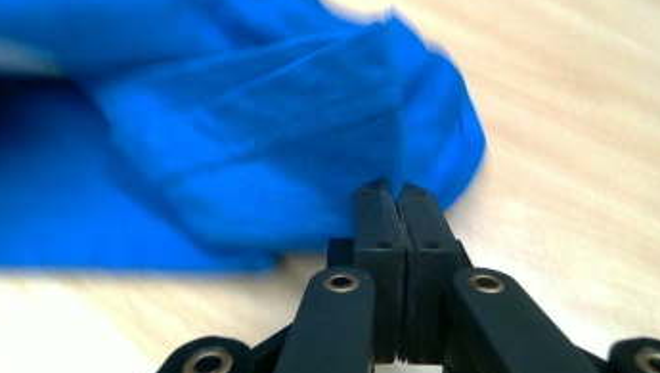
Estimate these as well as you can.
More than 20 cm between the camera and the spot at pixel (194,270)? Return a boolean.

false

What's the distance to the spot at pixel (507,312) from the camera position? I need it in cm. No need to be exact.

about 6 cm

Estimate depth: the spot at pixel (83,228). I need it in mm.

about 111 mm

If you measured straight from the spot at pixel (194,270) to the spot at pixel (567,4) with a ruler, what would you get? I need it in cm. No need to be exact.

about 22 cm

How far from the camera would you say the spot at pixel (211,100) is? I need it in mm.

about 122 mm

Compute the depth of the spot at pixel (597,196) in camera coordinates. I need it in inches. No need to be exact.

about 6 in

